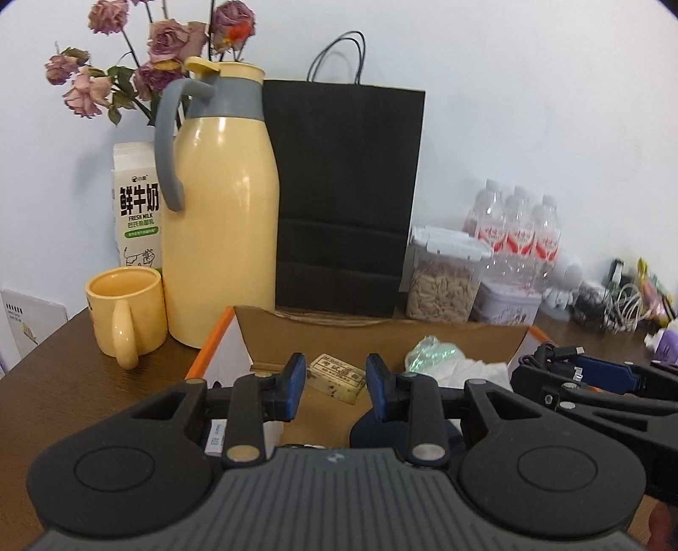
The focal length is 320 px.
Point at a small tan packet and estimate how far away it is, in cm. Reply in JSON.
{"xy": [339, 375], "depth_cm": 14.7}
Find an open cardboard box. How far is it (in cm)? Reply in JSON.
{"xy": [321, 339], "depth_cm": 30.7}
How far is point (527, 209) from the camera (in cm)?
50.2
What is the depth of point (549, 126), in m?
0.46
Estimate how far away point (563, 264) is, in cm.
50.0
